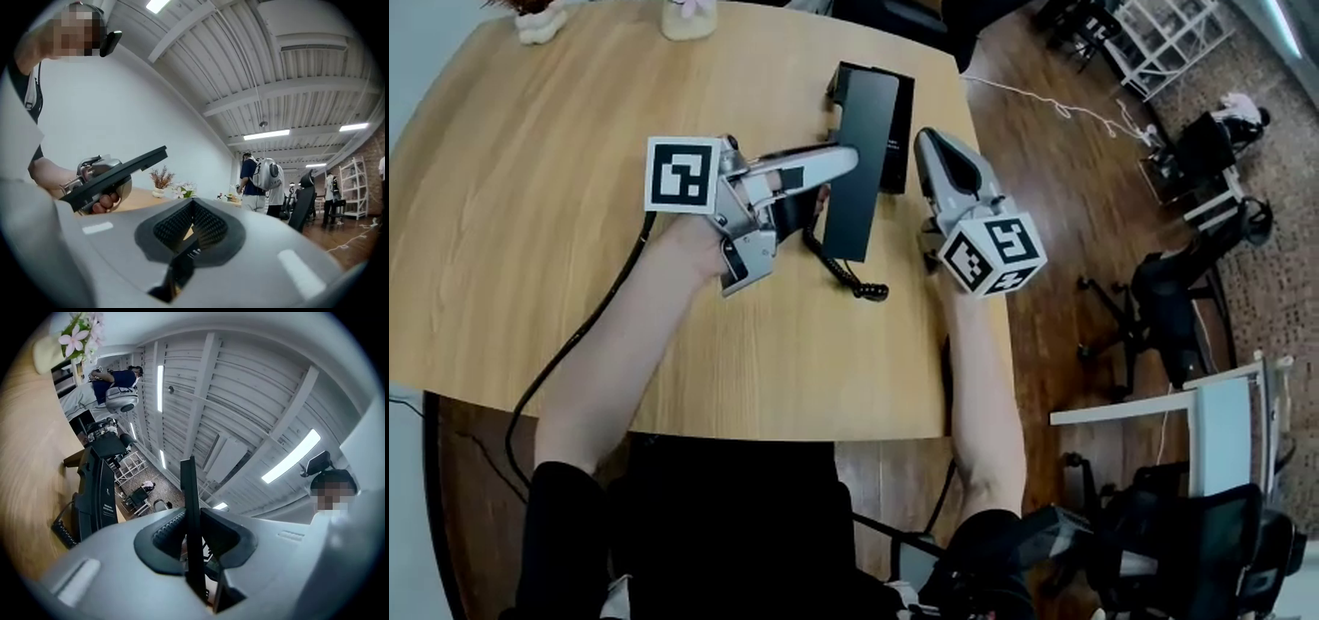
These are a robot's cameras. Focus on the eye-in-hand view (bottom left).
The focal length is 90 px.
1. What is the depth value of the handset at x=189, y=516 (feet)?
The handset at x=189, y=516 sits about 0.3 ft away.
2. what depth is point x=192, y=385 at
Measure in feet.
It's about 5.8 ft away.
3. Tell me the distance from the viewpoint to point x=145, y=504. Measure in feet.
The depth is 11.4 ft.
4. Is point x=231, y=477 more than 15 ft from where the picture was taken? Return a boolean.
false
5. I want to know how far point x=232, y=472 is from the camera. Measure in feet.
I'd estimate 8.1 ft.
